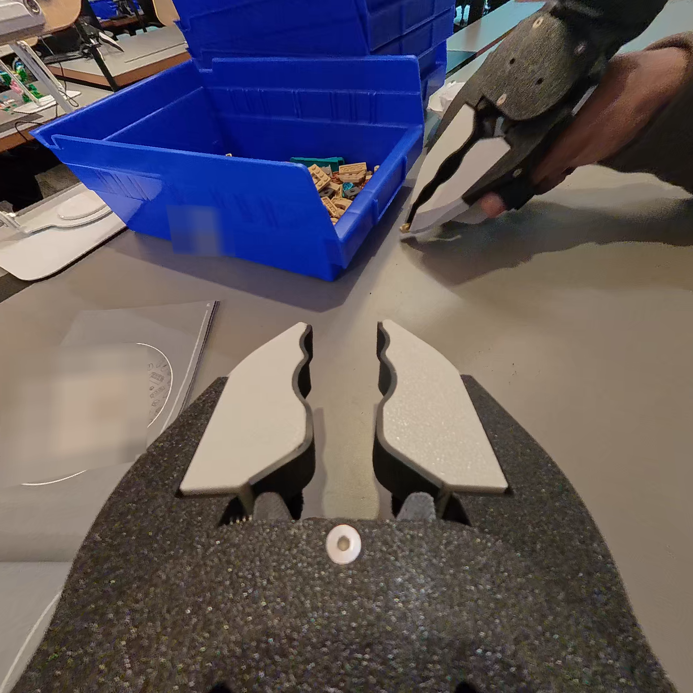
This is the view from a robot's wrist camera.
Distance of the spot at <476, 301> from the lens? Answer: 22.9 cm.
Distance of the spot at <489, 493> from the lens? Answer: 6.2 cm.
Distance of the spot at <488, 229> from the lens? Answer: 27.7 cm.
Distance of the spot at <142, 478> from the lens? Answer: 6.4 cm.
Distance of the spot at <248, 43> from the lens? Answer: 34.2 cm.
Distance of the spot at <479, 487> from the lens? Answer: 6.2 cm.
